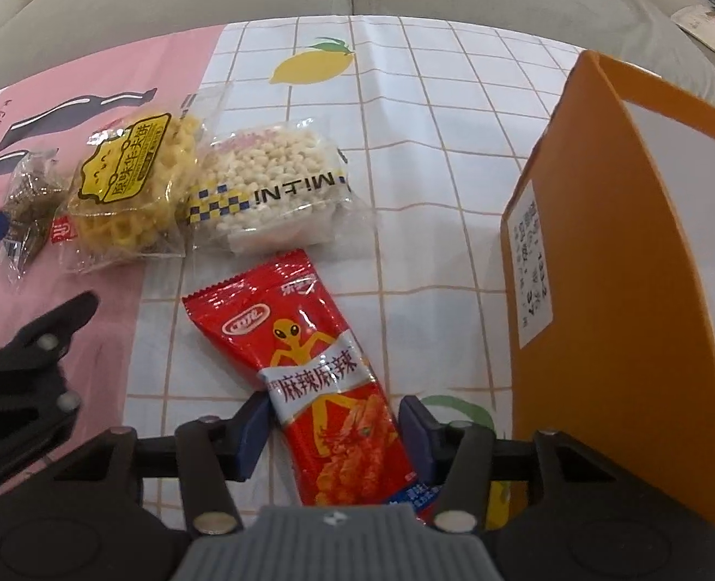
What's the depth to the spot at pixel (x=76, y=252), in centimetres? Its depth is about 18 cm.
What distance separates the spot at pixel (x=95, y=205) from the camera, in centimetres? Close to 17 cm.
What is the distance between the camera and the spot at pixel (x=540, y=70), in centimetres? The camera is 30 cm from the spot at pixel (x=540, y=70).
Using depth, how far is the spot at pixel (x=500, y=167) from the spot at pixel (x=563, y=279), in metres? I'd say 0.13 m.
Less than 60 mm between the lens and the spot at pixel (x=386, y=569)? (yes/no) yes
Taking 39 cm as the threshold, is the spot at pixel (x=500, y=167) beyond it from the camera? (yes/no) no
